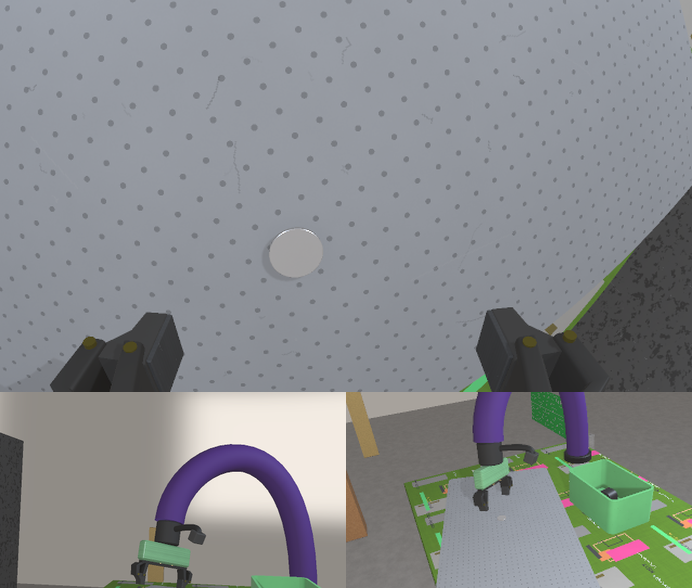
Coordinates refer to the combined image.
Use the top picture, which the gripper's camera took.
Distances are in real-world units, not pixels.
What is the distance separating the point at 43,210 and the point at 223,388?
0.122 metres

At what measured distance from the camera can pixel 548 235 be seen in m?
0.204

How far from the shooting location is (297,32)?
0.465 feet

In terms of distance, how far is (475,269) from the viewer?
0.197 meters

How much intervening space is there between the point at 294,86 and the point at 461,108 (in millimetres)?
72

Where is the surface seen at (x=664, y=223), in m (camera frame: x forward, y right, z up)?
(0.500, 0.501, -0.043)

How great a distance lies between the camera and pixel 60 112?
127mm

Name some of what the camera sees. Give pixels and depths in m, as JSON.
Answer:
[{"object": "coin", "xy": [295, 252], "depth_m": 0.167}]

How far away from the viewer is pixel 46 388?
0.526 feet

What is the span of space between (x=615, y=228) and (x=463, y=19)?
0.551ft

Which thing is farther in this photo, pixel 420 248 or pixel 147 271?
pixel 420 248

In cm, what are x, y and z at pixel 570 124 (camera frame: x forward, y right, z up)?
(18.6, 11.7, 3.6)

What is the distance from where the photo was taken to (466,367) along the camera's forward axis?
0.725ft

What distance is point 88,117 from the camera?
131mm

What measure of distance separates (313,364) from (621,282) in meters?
0.543

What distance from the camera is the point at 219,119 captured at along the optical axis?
0.474ft
